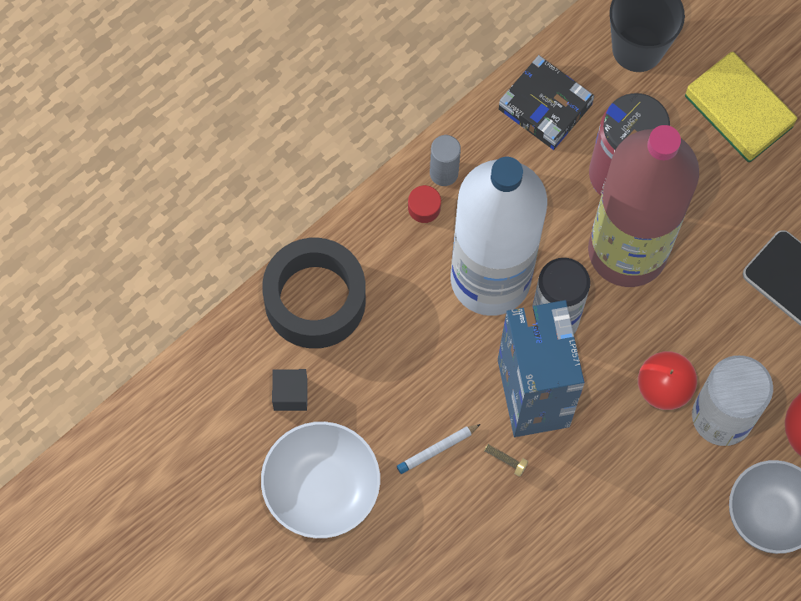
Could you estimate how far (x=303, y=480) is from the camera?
7.182ft

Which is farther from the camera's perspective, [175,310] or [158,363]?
[175,310]

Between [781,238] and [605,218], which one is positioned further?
[781,238]

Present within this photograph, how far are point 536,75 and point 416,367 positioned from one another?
357 millimetres

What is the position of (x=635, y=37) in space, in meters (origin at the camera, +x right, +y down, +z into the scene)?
(0.265, -0.298, 2.352)

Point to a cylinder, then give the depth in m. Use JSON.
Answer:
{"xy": [445, 160], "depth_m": 2.229}

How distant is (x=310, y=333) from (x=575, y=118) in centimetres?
38.6

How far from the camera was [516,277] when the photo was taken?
2.146 meters

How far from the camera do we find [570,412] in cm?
215.3

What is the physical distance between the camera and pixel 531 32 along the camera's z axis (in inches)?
125.43

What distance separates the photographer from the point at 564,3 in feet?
10.505

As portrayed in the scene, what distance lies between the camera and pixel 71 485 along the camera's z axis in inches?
86.20

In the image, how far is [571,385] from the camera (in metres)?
2.048

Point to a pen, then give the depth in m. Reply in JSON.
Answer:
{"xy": [436, 448], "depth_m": 2.194}

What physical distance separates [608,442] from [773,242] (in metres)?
0.291

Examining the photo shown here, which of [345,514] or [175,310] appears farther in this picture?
[175,310]

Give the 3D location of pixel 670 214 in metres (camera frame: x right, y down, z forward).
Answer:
(0.267, -0.085, 2.059)

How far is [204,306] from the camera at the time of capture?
304.4cm

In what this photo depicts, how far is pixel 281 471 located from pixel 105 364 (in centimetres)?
88.7
